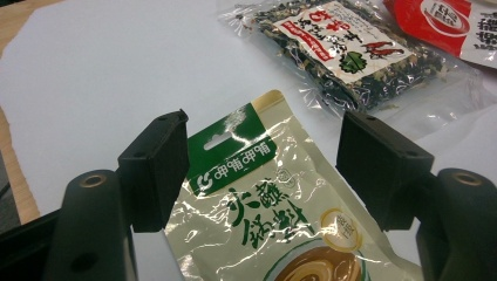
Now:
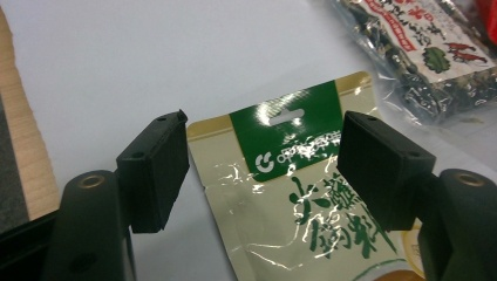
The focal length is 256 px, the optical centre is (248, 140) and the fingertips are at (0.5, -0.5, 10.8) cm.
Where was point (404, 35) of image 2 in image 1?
[322, 48]
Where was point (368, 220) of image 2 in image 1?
[292, 212]
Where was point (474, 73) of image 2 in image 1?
[390, 65]
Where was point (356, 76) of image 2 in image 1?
[270, 94]
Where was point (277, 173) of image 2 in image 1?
[216, 188]
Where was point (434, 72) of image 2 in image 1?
[350, 73]
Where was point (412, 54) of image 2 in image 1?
[329, 62]
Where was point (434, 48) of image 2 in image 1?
[350, 52]
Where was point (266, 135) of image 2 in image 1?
[204, 158]
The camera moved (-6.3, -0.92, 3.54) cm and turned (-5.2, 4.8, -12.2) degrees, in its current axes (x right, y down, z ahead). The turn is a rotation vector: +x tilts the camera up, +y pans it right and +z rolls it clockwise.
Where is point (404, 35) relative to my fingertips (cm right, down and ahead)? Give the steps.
Same point in image 1: (322, 48)
Lens distortion: small
Corrected for the turn = (322, 48) rotated by (5.2, -4.8, 12.2) degrees = (322, 40)
Shift in x = 322 − 404 = -82 px
Pixels from centre = 322 − 248 = 74 px
Depth = (focal length × move right − pixels from centre × move ahead) ÷ shift = (256 × (-6.3) − 74 × 3.54) ÷ (-82) = (-1612.8 − 261.96) ÷ (-82) = -1874.76 ÷ (-82) = 22.9 cm
Right of the camera ≈ 14.2 cm
Down from the camera ≈ -9.5 cm
From the fingertips = (right, down, depth) − fingertips = (14.2, -9.5, 22.9) − (0.5, -0.5, 10.8) = (13.7, -9.0, 12.1) cm
Would the fingertips close on that exact spot? no
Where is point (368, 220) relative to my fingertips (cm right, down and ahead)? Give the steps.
Same point in image 1: (292, 212)
Lens distortion: small
Corrected for the turn = (292, 212) rotated by (5.2, -4.8, 12.2) degrees = (256, 192)
Shift in x = 256 − 368 = -112 px
Pixels from centre = 256 − 248 = 8 px
Depth = (focal length × move right − pixels from centre × move ahead) ÷ shift = (256 × (-6.3) − 8 × 3.54) ÷ (-112) = (-1612.8 − 28.32) ÷ (-112) = -1641.12 ÷ (-112) = 14.7 cm
Right of the camera = (x − centre x) × depth ÷ focal length = (368 − 248) × 14.7 ÷ 256 = 6.9 cm
Down from the camera = (y − centre y) × depth ÷ focal length = (220 − 140) × 14.7 ÷ 256 = 4.6 cm
From the fingertips = (right, down, depth) − fingertips = (6.9, 4.6, 14.7) − (0.5, -0.5, 10.8) = (6.4, 5.1, 3.9) cm
Would the fingertips close on that exact spot? no
